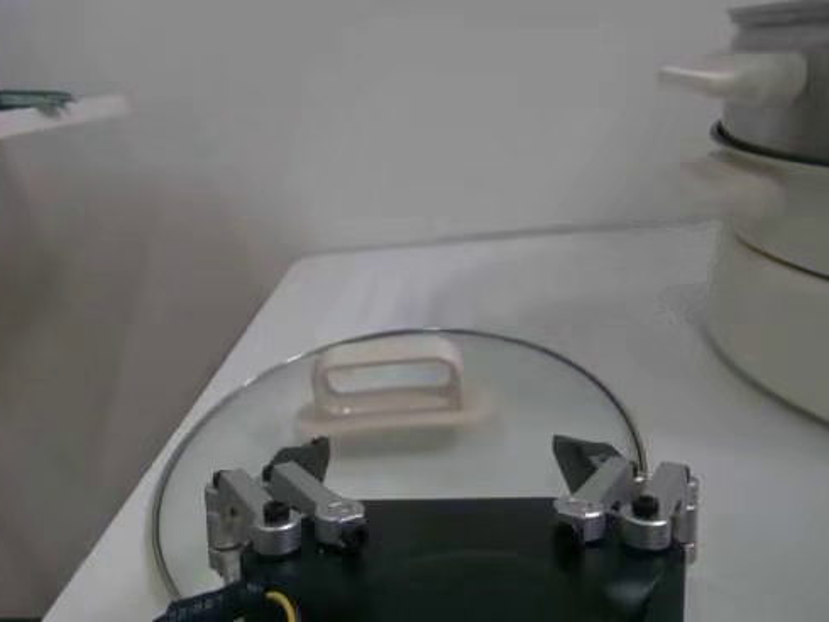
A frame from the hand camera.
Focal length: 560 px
depth at the cream-white handle at (757, 78): 27.4 centimetres
max dimension of the cream-white handle at (757, 78): 8.0 centimetres
